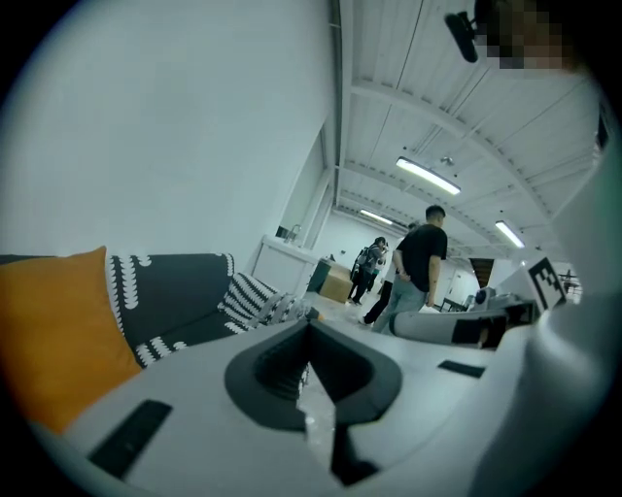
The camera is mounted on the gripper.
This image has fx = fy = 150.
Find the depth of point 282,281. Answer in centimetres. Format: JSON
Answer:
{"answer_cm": 115.3}
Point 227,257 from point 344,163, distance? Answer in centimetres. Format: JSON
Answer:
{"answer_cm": 305.7}
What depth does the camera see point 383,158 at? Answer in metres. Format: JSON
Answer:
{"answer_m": 2.311}
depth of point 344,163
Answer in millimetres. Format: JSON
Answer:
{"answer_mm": 2845}
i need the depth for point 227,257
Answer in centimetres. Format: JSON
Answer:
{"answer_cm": 75.0}
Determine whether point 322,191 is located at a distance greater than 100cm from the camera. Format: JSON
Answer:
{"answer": true}
